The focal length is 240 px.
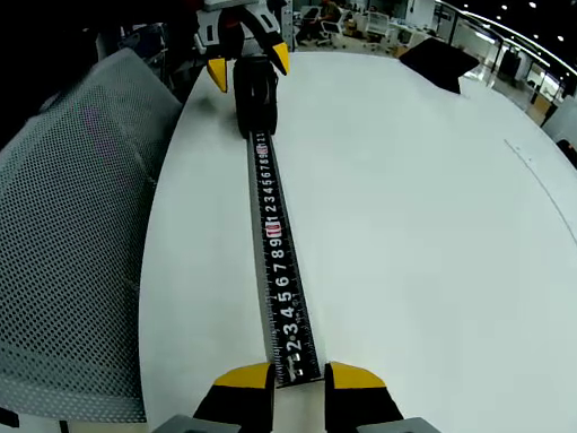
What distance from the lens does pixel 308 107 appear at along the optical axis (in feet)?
0.910

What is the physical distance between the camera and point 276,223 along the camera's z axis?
0.570 feet

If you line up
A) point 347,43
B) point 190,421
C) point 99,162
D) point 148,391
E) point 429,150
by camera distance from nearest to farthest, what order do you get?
point 190,421, point 148,391, point 99,162, point 429,150, point 347,43

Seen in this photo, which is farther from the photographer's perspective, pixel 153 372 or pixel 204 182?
pixel 204 182

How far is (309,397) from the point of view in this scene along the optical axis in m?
0.106

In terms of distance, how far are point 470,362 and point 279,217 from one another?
0.585ft

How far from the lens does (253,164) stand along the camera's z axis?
214 millimetres

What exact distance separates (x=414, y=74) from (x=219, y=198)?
48.6cm

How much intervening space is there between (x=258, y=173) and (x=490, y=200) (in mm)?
242

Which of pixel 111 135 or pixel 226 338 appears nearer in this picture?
pixel 226 338

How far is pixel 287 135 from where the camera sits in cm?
24.3

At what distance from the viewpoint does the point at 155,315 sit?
0.449 ft

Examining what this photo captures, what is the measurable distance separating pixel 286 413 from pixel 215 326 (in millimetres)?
69

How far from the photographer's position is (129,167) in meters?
0.220

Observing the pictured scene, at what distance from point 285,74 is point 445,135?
225 mm

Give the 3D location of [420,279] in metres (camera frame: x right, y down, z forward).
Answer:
(0.093, 0.043, 0.146)

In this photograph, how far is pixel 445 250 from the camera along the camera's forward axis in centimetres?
15.8

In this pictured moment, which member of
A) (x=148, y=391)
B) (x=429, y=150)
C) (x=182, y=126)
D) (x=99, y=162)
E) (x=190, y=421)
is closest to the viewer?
(x=190, y=421)

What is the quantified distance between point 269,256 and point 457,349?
14.9cm

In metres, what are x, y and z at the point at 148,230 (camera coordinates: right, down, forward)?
(-0.119, 0.008, 0.180)

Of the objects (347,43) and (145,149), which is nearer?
(145,149)

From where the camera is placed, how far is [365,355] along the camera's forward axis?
0.120 meters

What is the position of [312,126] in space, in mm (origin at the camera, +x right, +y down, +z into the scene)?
(25, -101, 252)
